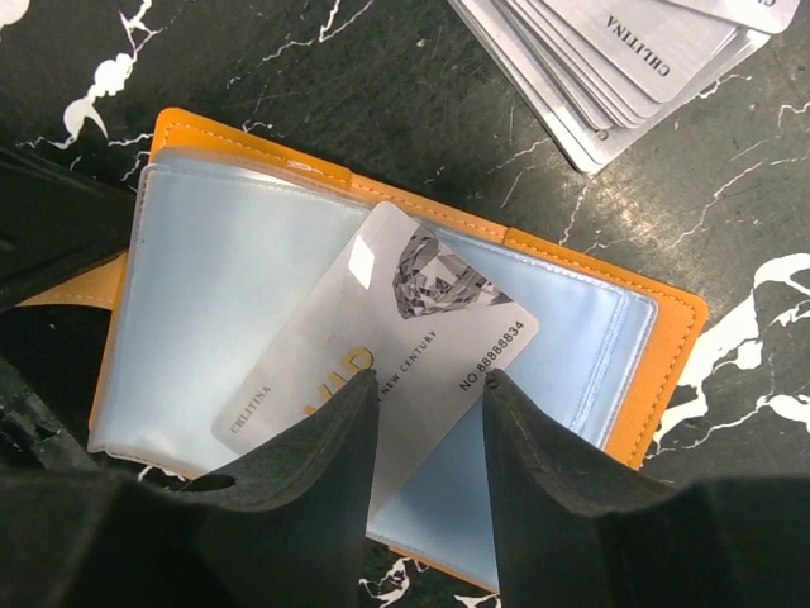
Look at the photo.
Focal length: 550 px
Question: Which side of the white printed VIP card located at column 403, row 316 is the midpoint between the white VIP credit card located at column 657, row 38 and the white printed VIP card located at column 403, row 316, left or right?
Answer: right

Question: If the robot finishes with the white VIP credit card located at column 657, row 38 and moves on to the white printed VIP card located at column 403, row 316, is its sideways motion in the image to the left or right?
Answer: left

